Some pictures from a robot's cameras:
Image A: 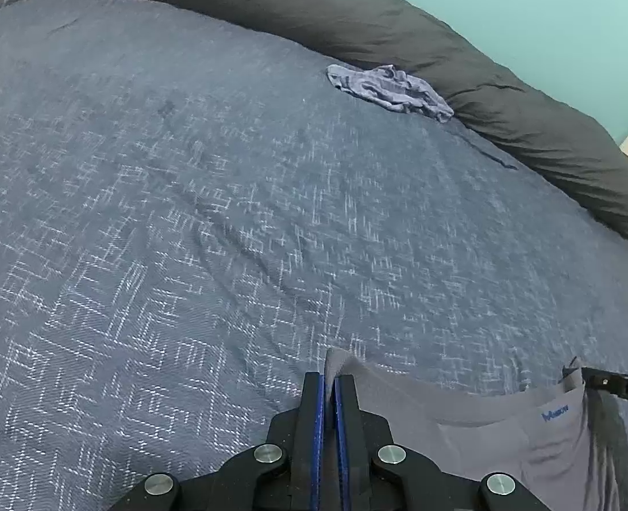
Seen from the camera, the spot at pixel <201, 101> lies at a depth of 33.5 centimeters.
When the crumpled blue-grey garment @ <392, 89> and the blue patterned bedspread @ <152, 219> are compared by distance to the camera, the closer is the blue patterned bedspread.
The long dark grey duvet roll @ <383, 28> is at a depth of 62.4 centimeters.
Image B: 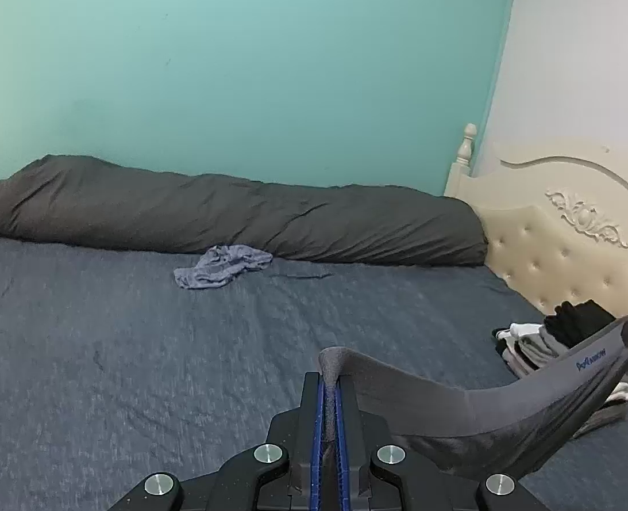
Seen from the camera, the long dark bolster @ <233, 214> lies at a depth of 106.9 centimeters.
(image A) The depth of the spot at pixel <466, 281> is 30.5 centimeters.
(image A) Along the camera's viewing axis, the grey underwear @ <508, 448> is 18.1 centimeters out.
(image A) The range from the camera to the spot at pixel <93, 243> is 17.5 centimeters.
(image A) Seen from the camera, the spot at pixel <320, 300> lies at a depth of 21.7 centimeters.
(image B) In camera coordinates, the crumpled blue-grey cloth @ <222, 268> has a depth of 96.1 centimeters.
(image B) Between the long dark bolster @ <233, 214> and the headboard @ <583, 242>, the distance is 114.0 centimeters.
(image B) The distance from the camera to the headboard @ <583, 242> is 92.3 centimeters.
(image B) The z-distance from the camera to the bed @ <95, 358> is 57.6 centimeters.
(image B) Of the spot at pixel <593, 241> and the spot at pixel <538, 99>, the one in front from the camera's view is the spot at pixel <593, 241>.
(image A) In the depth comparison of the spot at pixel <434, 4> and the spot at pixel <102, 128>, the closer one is the spot at pixel <102, 128>.
